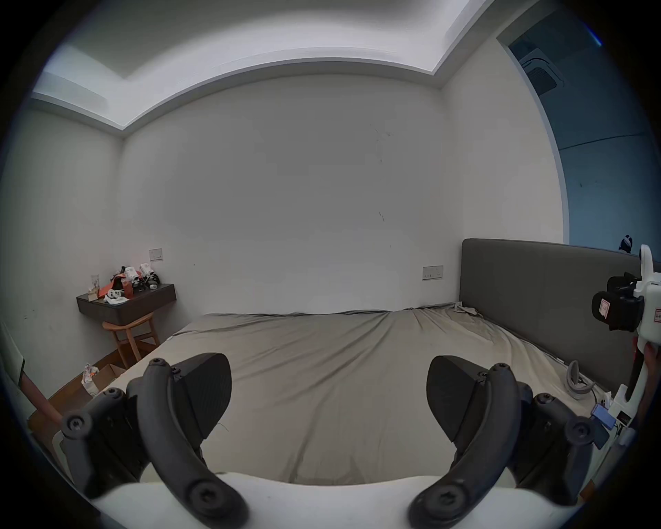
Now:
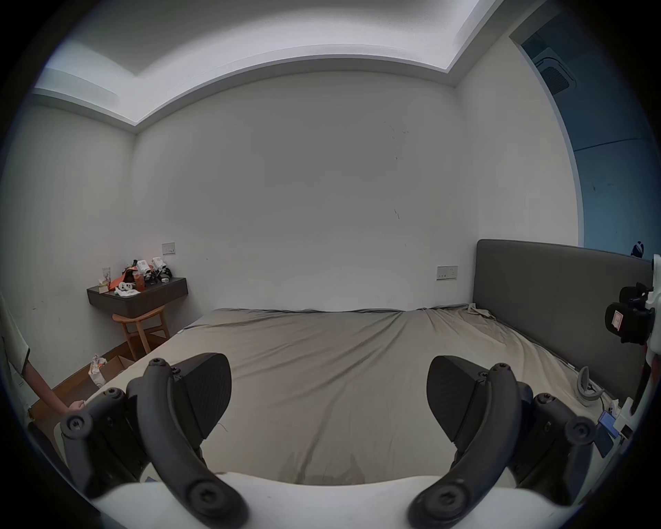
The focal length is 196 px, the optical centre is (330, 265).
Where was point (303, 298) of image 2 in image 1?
[290, 301]
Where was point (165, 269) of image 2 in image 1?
[153, 275]
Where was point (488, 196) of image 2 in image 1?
[473, 197]
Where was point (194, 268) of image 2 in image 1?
[182, 273]
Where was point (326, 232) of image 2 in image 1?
[312, 236]
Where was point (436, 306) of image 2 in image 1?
[422, 305]
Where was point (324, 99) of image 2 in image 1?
[309, 102]
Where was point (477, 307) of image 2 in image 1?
[464, 305]
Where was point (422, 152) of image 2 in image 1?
[406, 155]
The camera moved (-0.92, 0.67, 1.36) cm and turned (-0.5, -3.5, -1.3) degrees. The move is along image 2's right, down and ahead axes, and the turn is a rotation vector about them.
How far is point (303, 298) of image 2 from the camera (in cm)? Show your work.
Match in image 1: (290, 301)
Lens distortion: small
Corrected for the turn = (290, 301) rotated by (0.5, 3.5, 1.3) degrees = (302, 298)
Shift in x = 302 - 303 = -1 px, too small to triangulate
Estimated depth ≈ 129.6 cm
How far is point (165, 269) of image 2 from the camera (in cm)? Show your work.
Match in image 1: (153, 275)
Lens distortion: too large to triangulate
Estimated depth ≈ 122.9 cm
